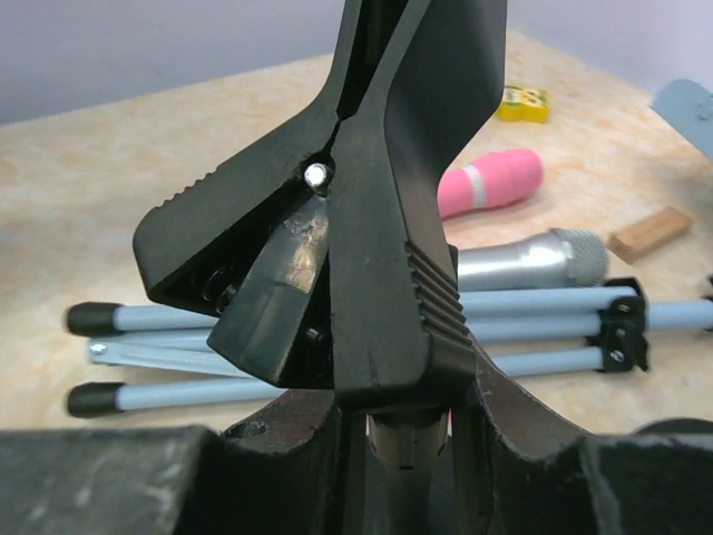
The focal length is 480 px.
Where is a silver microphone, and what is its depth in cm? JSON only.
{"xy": [557, 259], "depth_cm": 32.0}
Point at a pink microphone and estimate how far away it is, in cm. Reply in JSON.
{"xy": [501, 177], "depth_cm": 39.1}
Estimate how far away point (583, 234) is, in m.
0.332
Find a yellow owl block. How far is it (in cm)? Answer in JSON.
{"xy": [524, 105], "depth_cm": 52.6}
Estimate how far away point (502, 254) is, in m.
0.327
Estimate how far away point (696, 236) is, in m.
0.408
